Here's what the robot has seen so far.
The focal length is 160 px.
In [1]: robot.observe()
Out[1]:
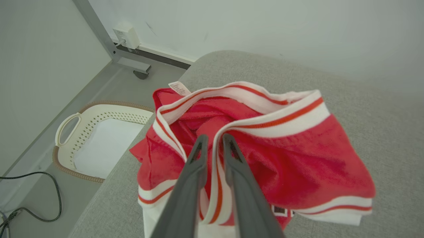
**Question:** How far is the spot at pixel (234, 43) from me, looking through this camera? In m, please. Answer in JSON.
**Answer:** {"result_m": 0.591}

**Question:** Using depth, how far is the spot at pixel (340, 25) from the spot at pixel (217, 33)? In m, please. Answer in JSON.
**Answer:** {"result_m": 0.370}

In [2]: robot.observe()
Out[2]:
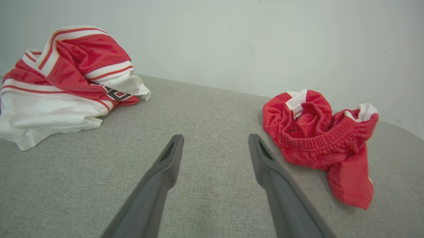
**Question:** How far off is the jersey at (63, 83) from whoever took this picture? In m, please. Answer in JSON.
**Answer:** {"result_m": 0.199}

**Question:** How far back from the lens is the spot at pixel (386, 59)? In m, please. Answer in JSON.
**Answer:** {"result_m": 0.631}

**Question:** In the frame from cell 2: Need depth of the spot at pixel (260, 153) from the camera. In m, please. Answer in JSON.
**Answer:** {"result_m": 0.084}

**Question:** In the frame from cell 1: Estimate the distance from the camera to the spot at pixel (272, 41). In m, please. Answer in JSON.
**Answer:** {"result_m": 0.510}

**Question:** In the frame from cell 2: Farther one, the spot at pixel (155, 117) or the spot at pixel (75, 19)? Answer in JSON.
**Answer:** {"result": "spot at pixel (75, 19)"}

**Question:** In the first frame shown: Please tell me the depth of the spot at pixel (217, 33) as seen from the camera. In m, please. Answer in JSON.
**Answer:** {"result_m": 0.599}

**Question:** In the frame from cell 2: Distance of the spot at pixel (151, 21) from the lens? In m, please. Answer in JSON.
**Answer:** {"result_m": 0.587}

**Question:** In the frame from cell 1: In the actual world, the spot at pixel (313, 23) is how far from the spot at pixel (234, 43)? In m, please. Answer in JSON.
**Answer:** {"result_m": 0.255}

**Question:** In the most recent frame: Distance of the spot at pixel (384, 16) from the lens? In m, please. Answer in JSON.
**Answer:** {"result_m": 0.550}

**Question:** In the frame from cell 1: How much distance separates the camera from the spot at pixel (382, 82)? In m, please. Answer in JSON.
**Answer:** {"result_m": 0.424}

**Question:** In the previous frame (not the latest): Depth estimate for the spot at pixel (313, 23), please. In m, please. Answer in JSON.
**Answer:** {"result_m": 0.410}

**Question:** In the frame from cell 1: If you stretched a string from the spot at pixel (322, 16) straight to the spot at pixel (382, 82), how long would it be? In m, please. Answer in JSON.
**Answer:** {"result_m": 0.253}

